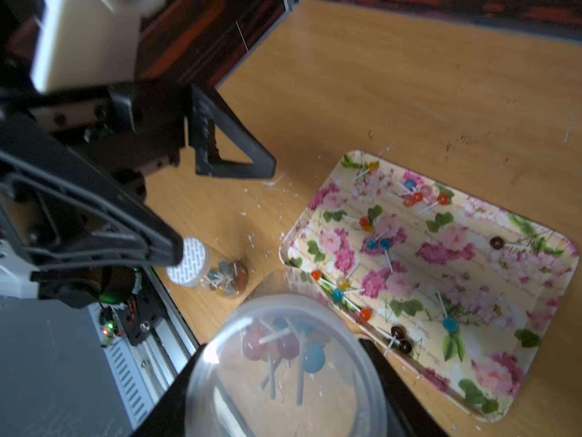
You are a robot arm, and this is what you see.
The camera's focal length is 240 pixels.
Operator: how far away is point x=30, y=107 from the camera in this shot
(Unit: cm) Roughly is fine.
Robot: I'd estimate 11 cm.
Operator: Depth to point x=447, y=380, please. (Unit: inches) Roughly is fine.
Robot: It's about 11 in away.
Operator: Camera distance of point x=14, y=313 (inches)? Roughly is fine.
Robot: I'd say 19 in.
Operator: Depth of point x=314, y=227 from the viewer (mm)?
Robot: I'd estimate 385 mm.
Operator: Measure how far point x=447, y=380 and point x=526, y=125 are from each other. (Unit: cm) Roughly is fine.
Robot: approx 34 cm
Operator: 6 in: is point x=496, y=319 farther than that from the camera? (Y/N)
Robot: Y
